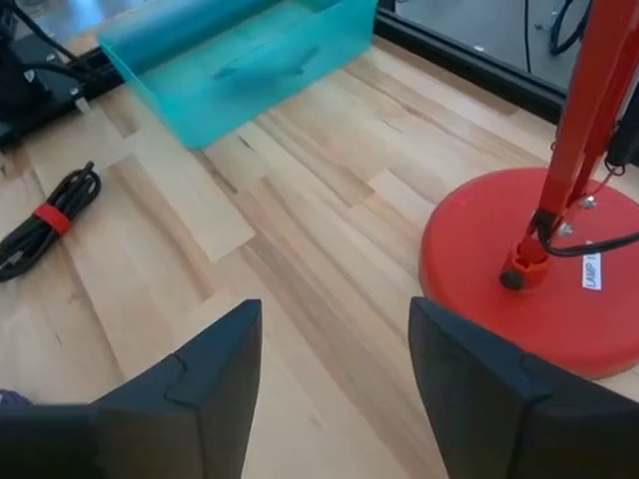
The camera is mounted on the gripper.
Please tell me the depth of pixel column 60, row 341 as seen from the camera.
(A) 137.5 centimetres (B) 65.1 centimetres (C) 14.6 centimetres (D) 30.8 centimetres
(D) 30.8 centimetres
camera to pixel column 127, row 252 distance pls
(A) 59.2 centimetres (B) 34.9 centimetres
(B) 34.9 centimetres
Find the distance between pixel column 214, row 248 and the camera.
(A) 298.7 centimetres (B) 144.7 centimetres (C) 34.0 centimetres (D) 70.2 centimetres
(C) 34.0 centimetres
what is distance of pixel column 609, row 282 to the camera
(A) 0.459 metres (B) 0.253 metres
(B) 0.253 metres
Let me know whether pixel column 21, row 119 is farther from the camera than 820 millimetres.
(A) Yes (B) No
(B) No
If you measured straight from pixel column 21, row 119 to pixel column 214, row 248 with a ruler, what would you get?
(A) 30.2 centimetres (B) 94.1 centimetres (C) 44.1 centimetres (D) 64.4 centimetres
(A) 30.2 centimetres
